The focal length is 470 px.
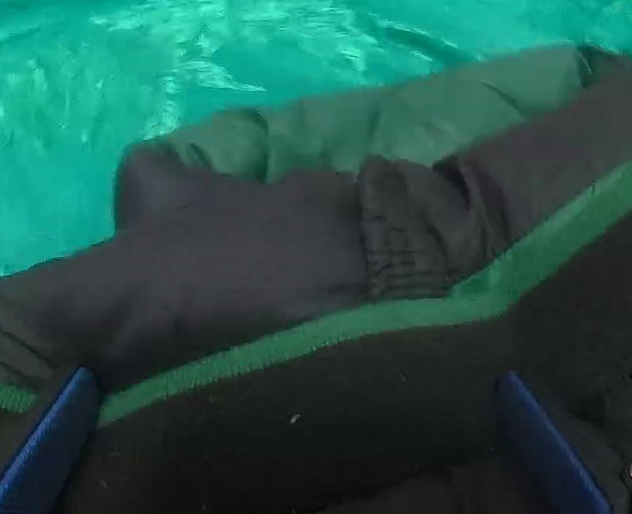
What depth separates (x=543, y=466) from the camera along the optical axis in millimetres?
81

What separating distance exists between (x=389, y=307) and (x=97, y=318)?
0.07m

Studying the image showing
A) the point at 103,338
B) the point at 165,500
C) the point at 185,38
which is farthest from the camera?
the point at 185,38

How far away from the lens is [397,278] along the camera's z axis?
108 mm

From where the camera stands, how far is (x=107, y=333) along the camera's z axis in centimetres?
10.4

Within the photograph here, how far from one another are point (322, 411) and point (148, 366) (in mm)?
41

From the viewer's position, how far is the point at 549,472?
78 mm

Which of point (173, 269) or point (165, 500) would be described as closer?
point (165, 500)

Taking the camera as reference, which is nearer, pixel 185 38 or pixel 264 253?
pixel 264 253

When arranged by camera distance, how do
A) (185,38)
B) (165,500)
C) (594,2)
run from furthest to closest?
(594,2), (185,38), (165,500)

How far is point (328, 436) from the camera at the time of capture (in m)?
0.09

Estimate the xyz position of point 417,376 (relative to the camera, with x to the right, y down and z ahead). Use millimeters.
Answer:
(21, 25, 96)

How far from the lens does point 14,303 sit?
103 mm

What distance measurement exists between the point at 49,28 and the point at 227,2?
0.12 meters

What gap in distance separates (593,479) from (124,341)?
3.95 inches

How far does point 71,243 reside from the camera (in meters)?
0.17

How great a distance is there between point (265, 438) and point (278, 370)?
0.045 feet

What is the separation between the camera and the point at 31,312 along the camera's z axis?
4.03 inches

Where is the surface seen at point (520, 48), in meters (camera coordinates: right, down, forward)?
(0.115, -0.114, 0.231)

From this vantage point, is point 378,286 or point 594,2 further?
point 594,2

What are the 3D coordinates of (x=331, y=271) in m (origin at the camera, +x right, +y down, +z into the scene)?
(0.003, 0.003, 0.108)

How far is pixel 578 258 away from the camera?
3.94 inches

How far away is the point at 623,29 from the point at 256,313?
1.051 ft
